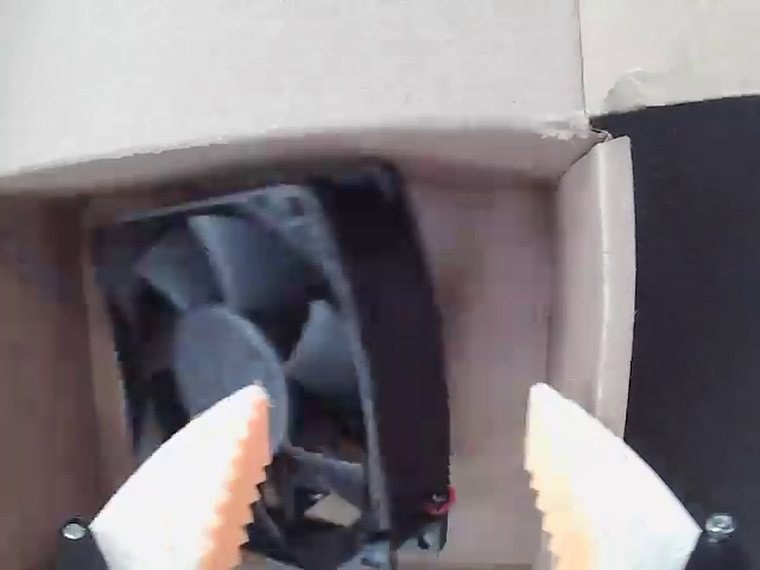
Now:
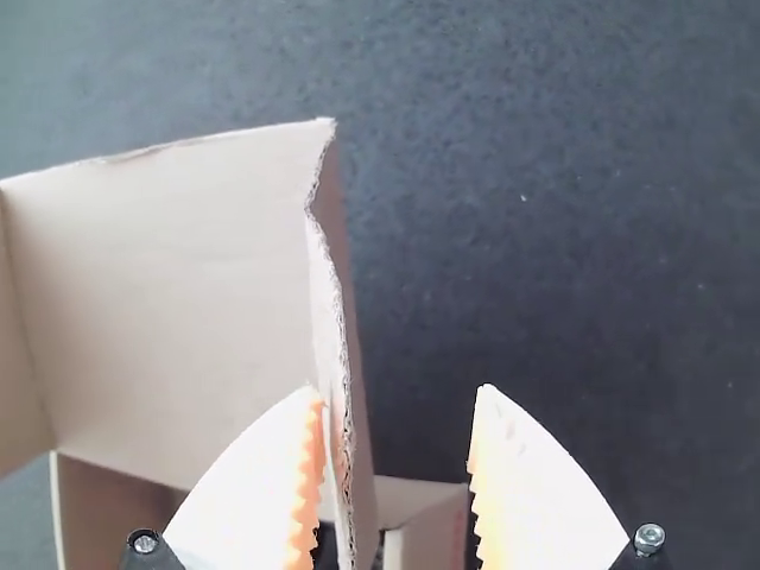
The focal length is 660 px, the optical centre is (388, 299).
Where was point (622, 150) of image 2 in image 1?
out of view
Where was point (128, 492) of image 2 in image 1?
[25, 280]
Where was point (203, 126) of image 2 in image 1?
out of view
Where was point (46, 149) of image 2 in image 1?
out of view
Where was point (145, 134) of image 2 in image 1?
out of view
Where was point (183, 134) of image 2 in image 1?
out of view
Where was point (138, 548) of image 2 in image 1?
on the gripper
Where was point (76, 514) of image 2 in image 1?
out of view
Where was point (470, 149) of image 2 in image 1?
out of view
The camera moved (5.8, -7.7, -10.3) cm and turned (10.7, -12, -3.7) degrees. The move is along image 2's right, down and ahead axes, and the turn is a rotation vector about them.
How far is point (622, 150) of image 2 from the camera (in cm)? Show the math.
In image 1: out of view, so can't triangulate
Depth by eye: about 27.1 cm
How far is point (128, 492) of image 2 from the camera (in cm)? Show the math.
In image 1: (25, 280)
Lens distortion: too large to triangulate
Depth by eye: about 30.2 cm
